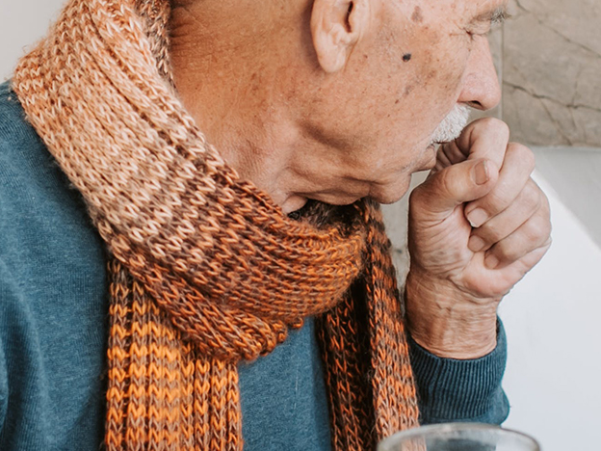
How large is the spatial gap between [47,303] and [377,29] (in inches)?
14.0

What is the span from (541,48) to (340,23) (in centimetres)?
49

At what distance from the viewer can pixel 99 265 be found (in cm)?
125

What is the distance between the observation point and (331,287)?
1311 mm

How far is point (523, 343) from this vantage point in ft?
5.93

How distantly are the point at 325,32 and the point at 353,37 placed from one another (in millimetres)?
26

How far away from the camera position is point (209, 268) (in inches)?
47.8

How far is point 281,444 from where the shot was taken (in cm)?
138

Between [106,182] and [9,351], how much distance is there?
0.16 metres

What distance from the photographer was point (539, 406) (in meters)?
1.83

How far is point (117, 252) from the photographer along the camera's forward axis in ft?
3.97

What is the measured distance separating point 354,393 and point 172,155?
390mm

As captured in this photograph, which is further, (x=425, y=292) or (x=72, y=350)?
(x=425, y=292)

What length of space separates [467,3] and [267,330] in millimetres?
336

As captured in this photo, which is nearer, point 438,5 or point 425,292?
point 438,5

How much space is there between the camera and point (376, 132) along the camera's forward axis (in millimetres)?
1263

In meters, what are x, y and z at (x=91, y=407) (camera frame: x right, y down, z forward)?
(-0.18, 0.16, 1.25)

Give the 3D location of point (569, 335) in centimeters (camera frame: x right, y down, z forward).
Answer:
(34, 14, 182)

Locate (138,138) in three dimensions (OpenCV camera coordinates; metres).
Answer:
(-0.13, -0.07, 1.18)

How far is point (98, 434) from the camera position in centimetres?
126
